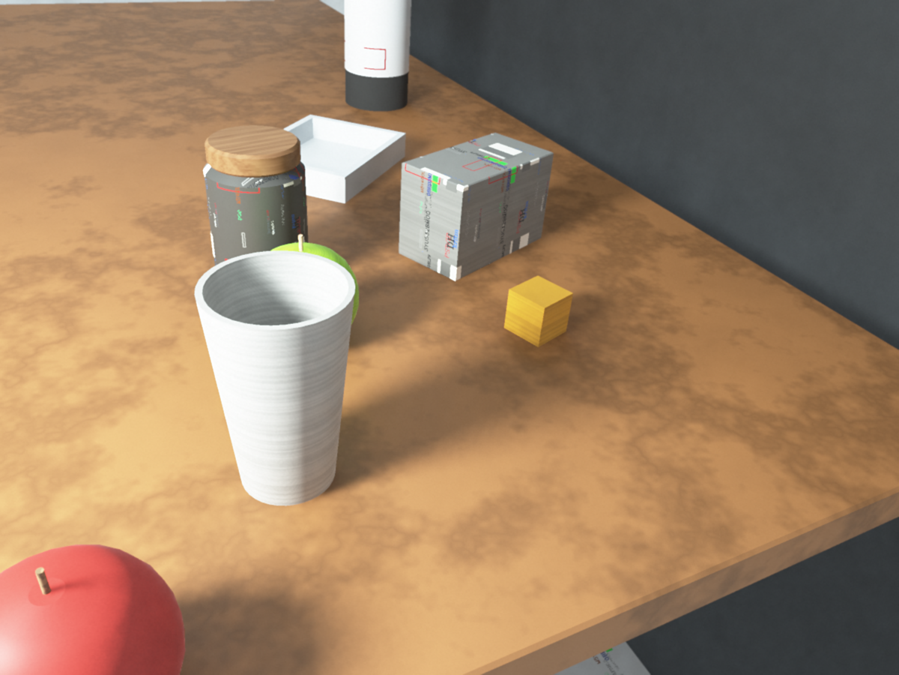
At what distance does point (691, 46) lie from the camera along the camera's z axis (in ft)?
2.45

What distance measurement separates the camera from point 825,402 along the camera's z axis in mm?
472

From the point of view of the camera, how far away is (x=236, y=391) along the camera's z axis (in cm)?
32.7

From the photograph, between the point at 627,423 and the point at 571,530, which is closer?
the point at 571,530

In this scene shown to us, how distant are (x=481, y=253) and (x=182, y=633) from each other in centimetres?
37.4

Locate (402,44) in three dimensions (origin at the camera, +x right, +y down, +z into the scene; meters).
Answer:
(-0.054, -0.338, 0.870)

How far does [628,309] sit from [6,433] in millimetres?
402

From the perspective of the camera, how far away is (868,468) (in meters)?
0.42

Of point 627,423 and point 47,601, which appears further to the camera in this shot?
point 627,423

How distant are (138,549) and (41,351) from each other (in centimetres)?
18.3

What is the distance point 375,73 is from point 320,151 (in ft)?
0.54

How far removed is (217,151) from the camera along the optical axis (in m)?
0.48

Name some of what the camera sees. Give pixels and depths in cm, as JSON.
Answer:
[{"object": "cup", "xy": [280, 366], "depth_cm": 31.3}, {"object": "tray", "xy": [343, 152], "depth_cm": 76.7}]

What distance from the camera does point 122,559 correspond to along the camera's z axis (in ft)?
0.86

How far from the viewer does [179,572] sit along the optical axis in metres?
0.33

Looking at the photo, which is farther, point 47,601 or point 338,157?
point 338,157

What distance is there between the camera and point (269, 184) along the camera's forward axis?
486 mm

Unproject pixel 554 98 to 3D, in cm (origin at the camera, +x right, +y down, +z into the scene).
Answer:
(13.5, -30.7, 96.9)
